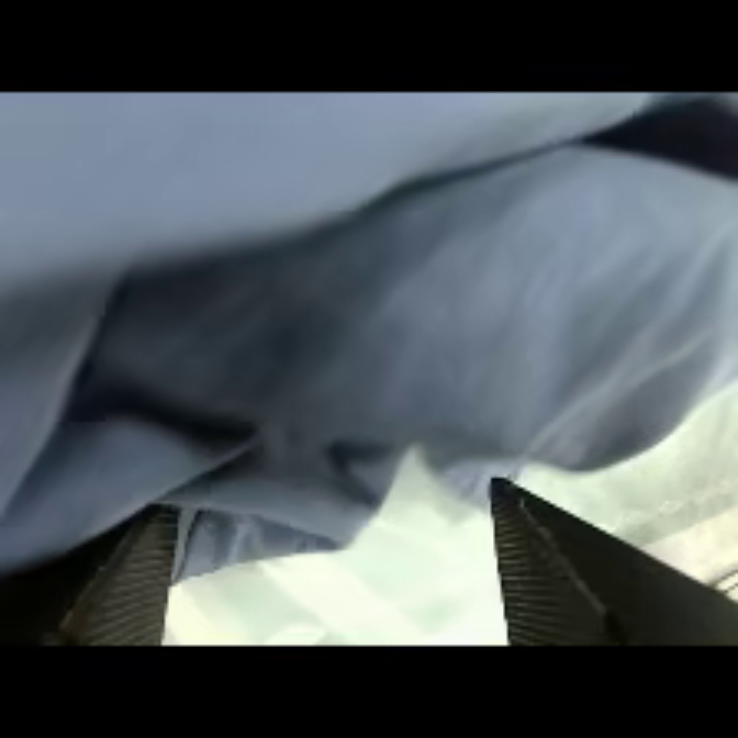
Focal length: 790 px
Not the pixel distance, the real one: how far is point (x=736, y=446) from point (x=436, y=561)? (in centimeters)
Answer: about 19.5 centimeters
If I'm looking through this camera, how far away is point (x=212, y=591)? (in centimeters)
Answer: about 18.9 centimeters
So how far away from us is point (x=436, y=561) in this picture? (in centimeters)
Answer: about 24.4 centimeters
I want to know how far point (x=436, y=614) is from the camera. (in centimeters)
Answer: about 25.4 centimeters
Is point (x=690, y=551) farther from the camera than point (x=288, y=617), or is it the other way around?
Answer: point (x=690, y=551)
